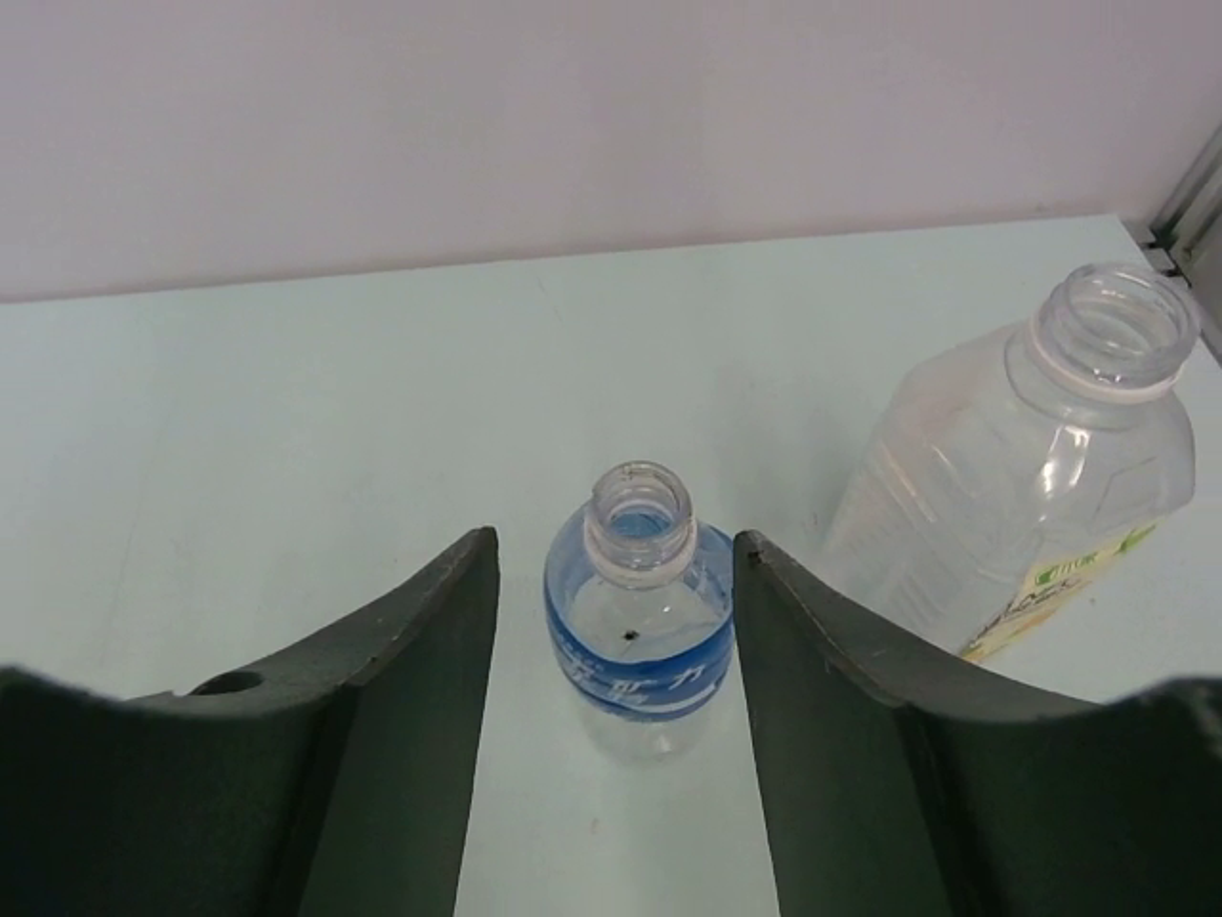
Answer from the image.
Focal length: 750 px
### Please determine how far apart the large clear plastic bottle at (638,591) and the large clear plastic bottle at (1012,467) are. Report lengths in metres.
0.118 m

